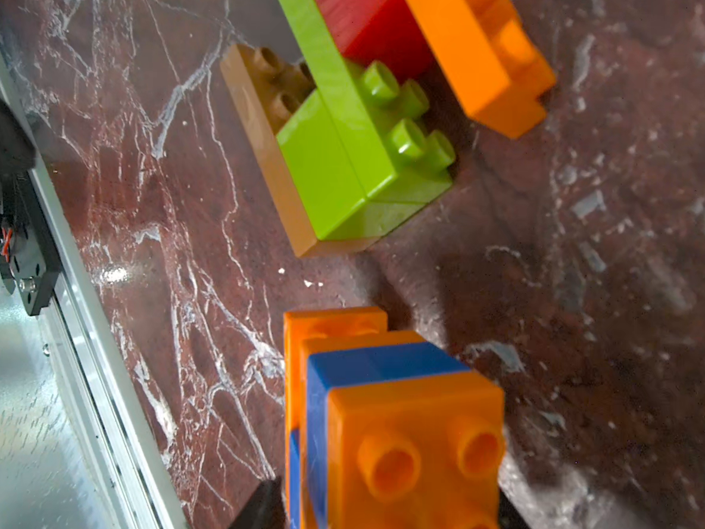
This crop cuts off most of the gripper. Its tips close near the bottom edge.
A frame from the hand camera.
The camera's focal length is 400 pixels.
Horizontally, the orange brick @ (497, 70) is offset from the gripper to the right.
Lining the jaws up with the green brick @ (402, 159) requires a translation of 1 centimetre to the right and 7 centimetres up.
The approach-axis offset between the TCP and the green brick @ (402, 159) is 3 centimetres.
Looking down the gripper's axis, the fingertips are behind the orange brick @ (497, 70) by 2 centimetres.
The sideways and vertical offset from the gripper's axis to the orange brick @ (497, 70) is 2 centimetres right and 9 centimetres up.
